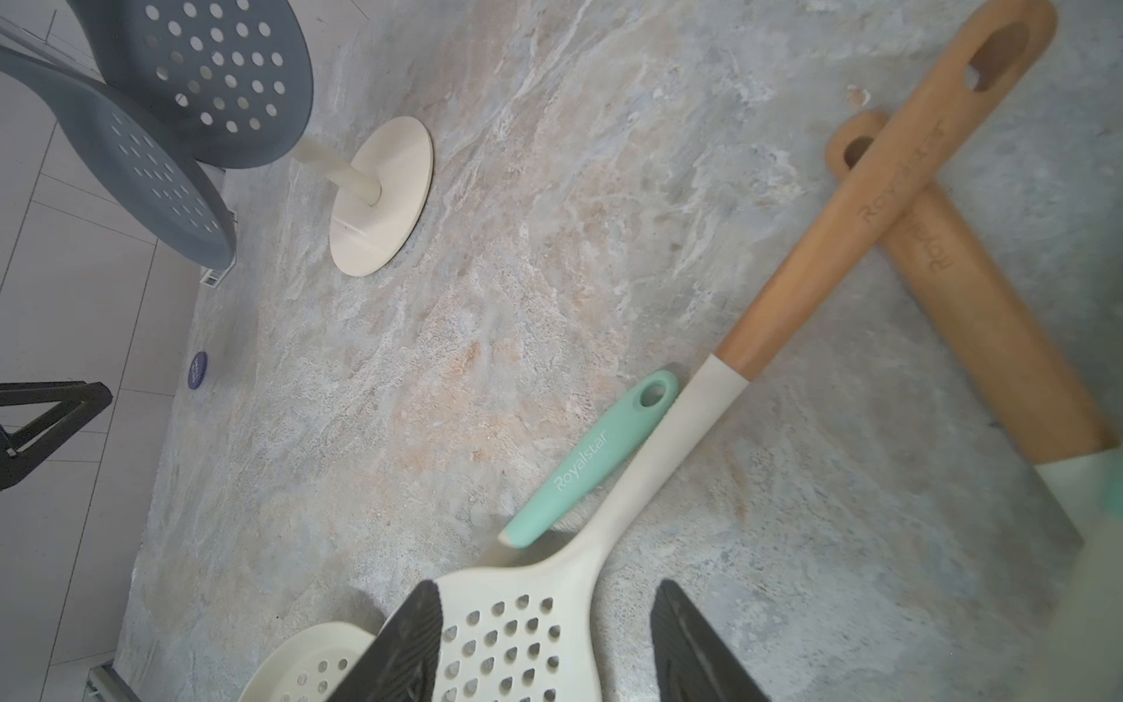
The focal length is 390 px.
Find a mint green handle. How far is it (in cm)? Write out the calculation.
Position in the image: (629, 420)
Endpoints: (507, 545), (674, 377)
Apparent size = √((674 - 507)² + (545 - 377)²) = 237 px
True size ≈ 12.1 cm
Depth = focal length · true size / apparent size = 390 · 12.1 / 237 = 19.9 cm
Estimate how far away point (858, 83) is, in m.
0.167
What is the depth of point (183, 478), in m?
0.500
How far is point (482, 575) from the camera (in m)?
0.206
